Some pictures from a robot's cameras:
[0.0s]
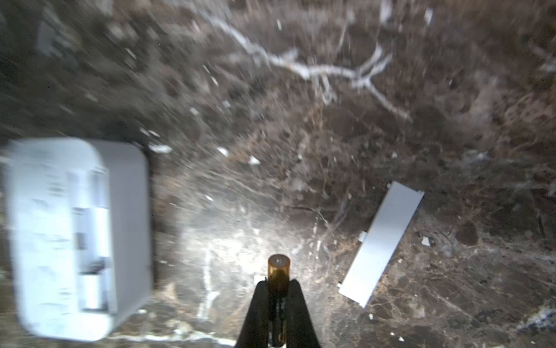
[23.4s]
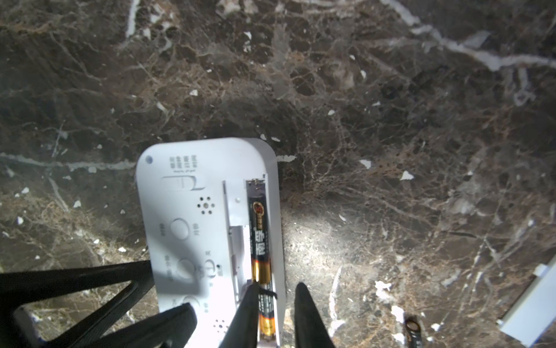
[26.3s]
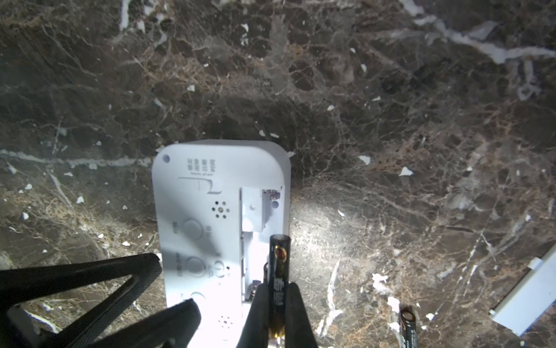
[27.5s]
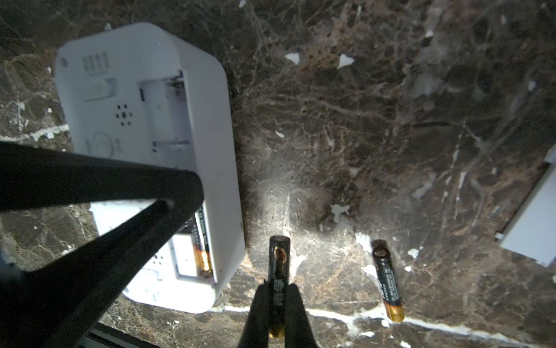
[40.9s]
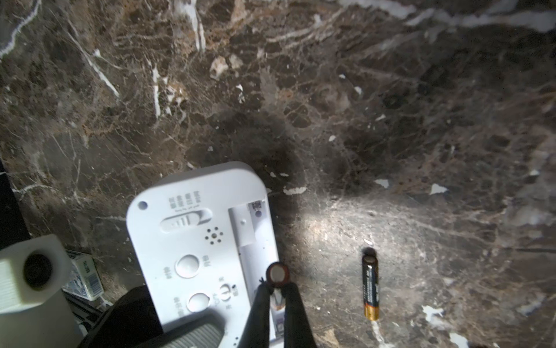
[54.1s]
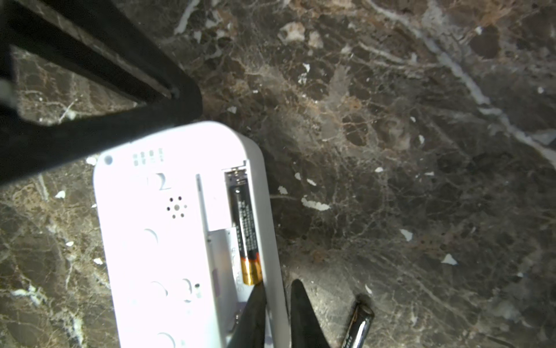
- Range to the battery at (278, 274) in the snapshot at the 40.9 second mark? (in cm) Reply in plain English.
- The battery at (278, 274) in the snapshot at the 40.9 second mark sits 8.8 cm from the camera.
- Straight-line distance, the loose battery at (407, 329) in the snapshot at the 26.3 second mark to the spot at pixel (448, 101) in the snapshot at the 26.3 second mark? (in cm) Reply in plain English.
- Going straight from the loose battery at (407, 329) in the snapshot at the 26.3 second mark to the spot at pixel (448, 101) in the snapshot at the 26.3 second mark covers 15.3 cm.
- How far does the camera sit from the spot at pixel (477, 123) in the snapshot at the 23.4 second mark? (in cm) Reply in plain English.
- In camera coordinates, the spot at pixel (477, 123) in the snapshot at the 23.4 second mark has a depth of 12.3 cm.
